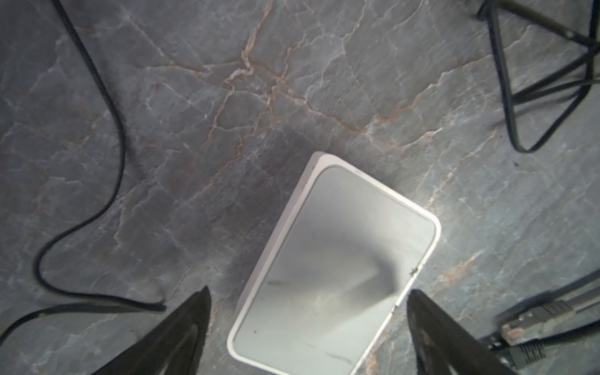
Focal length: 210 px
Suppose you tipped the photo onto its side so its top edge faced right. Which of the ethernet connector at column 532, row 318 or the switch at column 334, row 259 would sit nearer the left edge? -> The ethernet connector.
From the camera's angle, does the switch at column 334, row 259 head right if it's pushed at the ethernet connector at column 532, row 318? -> Yes.
